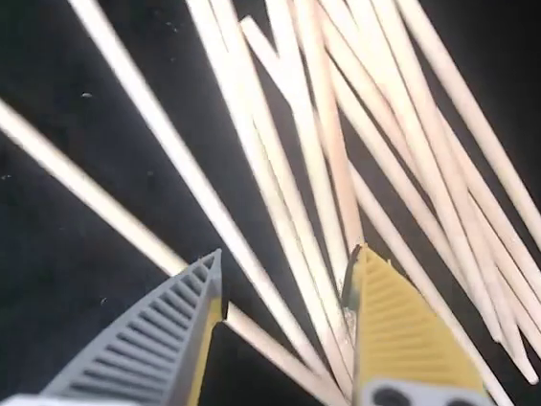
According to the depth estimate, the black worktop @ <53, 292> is 159 millimeters from the camera.
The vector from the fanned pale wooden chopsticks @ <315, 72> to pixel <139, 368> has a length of 99 millimeters.
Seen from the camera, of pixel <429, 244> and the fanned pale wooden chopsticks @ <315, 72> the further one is pixel <429, 244>.
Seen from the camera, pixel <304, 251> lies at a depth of 158 millimeters.
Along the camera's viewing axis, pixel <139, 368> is 86 millimeters out.
